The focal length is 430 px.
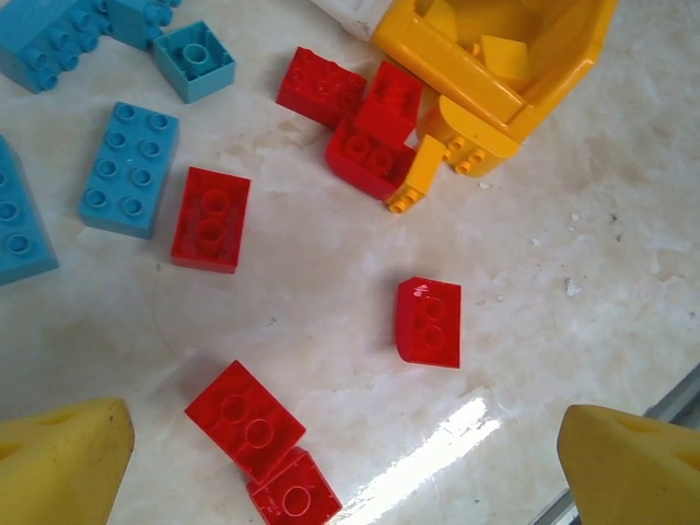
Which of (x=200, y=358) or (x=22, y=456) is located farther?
(x=200, y=358)

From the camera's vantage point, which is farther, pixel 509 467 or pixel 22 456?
pixel 509 467

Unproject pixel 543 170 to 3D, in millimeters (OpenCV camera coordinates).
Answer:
(154, -74, 328)

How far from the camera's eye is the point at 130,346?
0.21 metres

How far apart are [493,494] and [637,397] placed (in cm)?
13.7

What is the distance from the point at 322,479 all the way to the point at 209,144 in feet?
0.62

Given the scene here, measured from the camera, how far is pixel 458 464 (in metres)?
0.25

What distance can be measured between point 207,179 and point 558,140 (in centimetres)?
27.7

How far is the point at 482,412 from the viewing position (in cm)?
26.0

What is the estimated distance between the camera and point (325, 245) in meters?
0.26

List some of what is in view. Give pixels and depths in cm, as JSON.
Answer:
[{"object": "light blue legos", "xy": [129, 168], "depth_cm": 21.2}, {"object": "single red brick", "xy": [429, 319], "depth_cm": 24.0}]

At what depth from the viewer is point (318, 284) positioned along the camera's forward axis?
248 mm

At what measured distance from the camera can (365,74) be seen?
11.67 inches

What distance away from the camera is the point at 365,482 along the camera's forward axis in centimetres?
22.8

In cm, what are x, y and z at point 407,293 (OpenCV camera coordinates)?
(3.7, 1.6, 24.6)

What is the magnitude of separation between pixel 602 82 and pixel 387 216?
26.4cm

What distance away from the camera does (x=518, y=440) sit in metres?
0.26

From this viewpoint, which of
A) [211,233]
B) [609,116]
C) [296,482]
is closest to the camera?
[296,482]
